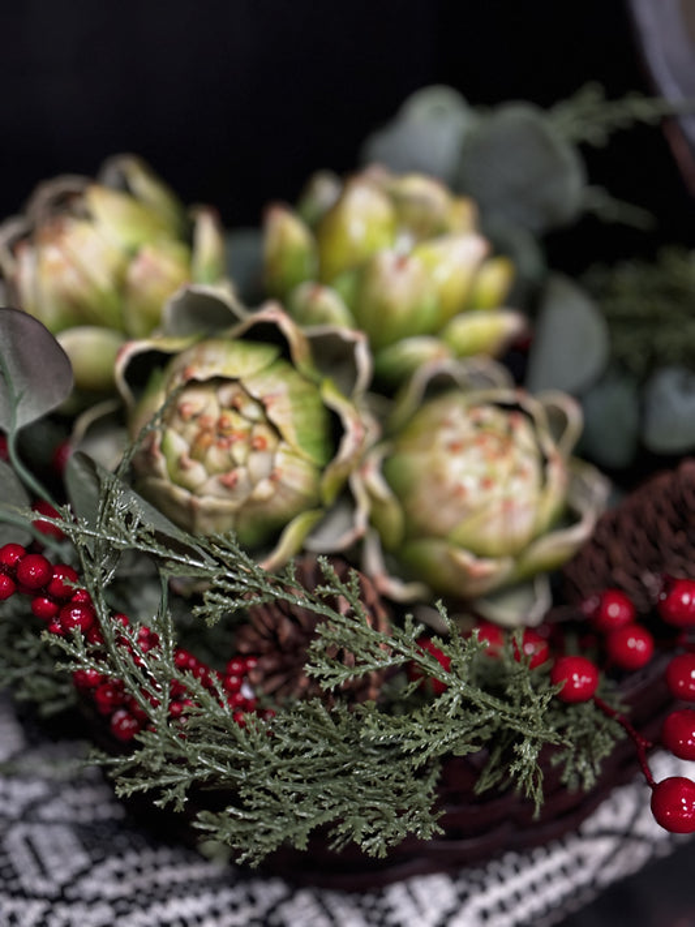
Width across the eucalyptus leaf located at (522,170), please.
A) 1.3 inches
B) 2.3 inches
Answer: B) 2.3 inches
Width across the pine cone located at (296,635), please.
A) 1.9 inches
B) 1.2 inches
Answer: A) 1.9 inches
Width across the green artichoke located at (249,426), please.
A) 3.2 inches
B) 4.9 inches
Answer: A) 3.2 inches
What distance separates the eucalyptus leaf located at (522,170) from the camera?
A) 44.2 inches
B) 136.4 inches
C) 77.6 inches
D) 25.1 inches
Answer: D) 25.1 inches
Taking depth into account, what's the distance between the green artichoke located at (249,426) and the pine cone located at (296,635)?
A) 2.9 inches
B) 1.5 inches
Answer: A) 2.9 inches
What distance is the berry stem located at (633,735) from the camera at?
A) 65.4 inches
B) 17.9 inches
C) 34.2 inches
Answer: B) 17.9 inches
